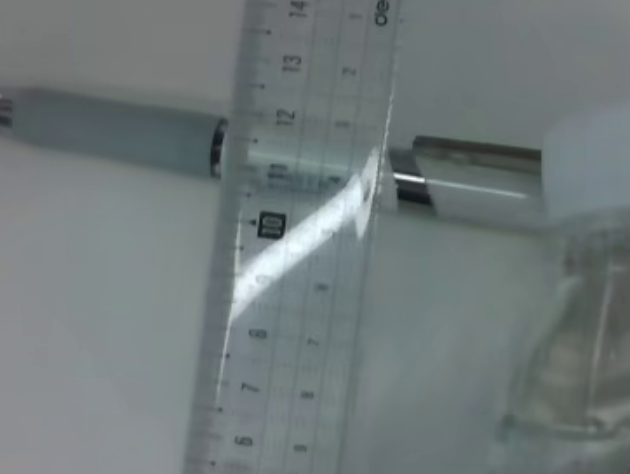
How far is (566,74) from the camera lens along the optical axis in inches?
7.83

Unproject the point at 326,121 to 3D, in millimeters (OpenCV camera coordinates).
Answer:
(2, -22, 199)

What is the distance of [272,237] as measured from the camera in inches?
7.85

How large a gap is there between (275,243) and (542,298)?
0.167 feet

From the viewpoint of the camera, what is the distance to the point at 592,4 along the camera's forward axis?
200mm

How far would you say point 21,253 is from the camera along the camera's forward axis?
0.678ft

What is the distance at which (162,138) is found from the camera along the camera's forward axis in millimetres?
200

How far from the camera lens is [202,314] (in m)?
0.200

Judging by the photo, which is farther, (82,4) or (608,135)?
(82,4)

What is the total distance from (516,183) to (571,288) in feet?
0.070

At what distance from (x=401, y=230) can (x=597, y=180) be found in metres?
0.039

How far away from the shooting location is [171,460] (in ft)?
0.647

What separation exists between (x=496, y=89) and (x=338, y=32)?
32 millimetres

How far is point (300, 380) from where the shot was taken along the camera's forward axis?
0.642ft

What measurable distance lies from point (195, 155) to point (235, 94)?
1.4cm

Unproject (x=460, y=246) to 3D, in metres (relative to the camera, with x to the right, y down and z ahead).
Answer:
(0.027, 0.002, 0.196)

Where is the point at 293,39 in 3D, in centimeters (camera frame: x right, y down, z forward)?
(-0.4, -3.8, 20.3)

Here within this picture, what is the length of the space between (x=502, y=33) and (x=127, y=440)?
0.104 m

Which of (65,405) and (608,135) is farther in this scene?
(65,405)

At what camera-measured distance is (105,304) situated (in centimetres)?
20.3
